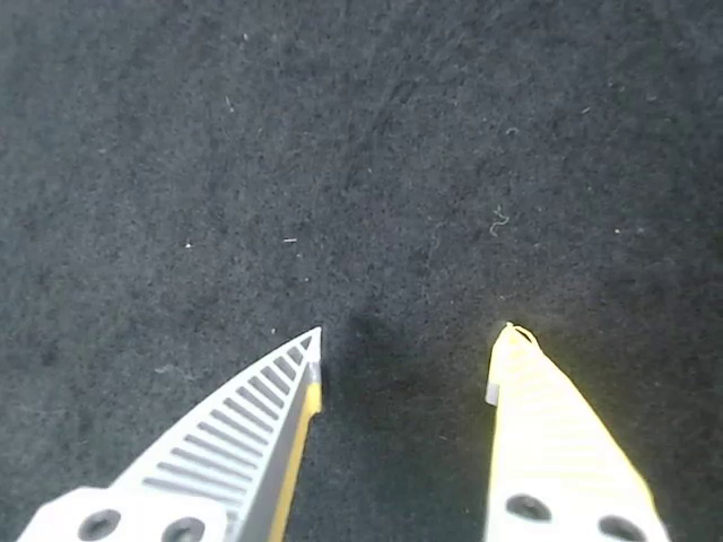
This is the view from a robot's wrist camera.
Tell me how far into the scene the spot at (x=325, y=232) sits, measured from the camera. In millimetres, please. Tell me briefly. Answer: The camera is 140 millimetres from the spot at (x=325, y=232).
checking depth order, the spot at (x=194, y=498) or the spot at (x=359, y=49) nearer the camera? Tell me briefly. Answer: That would be the spot at (x=194, y=498).
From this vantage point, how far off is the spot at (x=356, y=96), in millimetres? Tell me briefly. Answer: Looks like 136 millimetres.
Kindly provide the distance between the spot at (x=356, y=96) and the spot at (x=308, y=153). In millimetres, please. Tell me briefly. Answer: ~19 millimetres
